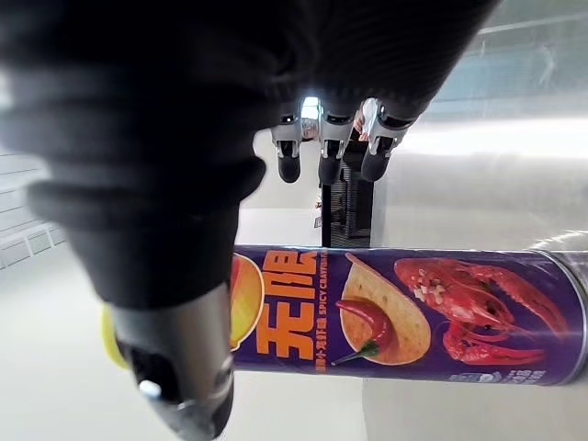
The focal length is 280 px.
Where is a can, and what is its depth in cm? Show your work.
Location: (411, 314)
Edges: (407, 379), (409, 249)
Span in pixels = √((409 − 407)² + (379 − 249)²) = 130 px
True span ≈ 5.8 cm
Distance from the camera = focal length × true span / span in pixels = 280 × 5.8 / 130 = 12.5 cm
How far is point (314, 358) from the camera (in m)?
0.123
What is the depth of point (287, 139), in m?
0.167
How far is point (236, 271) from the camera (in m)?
0.131
